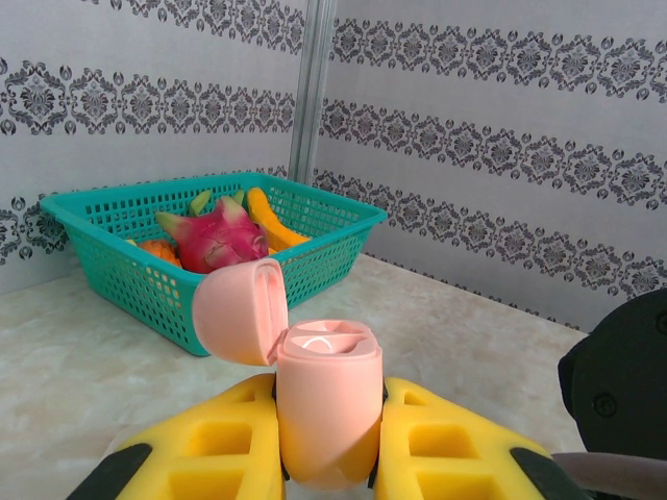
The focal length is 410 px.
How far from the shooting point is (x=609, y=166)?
56.3 cm

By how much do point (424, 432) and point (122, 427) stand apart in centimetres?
30.3

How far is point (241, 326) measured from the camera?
8.3cm

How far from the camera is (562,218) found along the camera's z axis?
23.97 inches

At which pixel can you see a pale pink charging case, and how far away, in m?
(328, 400), 0.070 m

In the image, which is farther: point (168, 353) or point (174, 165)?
point (174, 165)

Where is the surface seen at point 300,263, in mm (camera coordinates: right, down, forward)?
(-28, 10, 440)

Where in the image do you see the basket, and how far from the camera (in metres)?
(125, 273), 0.389 metres

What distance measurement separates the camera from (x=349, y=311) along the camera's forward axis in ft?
1.69

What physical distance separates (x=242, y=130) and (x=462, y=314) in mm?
445

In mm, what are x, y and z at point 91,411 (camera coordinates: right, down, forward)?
(-181, 122, 312)

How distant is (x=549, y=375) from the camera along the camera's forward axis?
44.7 centimetres

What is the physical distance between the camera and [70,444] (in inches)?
11.15

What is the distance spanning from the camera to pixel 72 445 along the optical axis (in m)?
0.28

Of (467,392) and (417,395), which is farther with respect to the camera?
(467,392)

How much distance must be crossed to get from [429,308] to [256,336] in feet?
1.64

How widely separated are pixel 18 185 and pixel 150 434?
0.47m

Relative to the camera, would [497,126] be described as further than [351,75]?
No

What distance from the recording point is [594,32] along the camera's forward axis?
1.761ft
